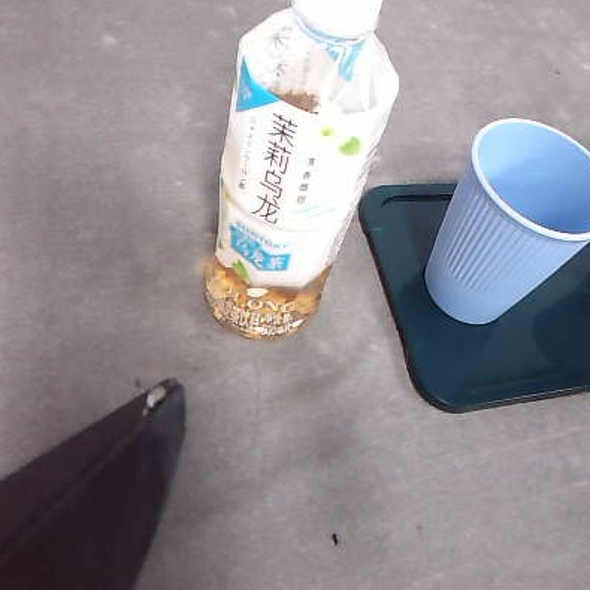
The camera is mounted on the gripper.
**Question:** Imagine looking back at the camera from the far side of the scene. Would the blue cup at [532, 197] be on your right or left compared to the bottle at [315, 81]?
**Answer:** left

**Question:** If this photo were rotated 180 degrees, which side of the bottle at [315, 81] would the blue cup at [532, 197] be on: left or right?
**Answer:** left

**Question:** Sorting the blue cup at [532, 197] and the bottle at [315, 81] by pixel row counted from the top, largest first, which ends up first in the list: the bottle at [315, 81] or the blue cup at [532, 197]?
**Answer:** the blue cup

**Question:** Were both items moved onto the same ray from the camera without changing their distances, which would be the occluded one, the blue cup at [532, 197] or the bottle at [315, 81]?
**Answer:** the blue cup

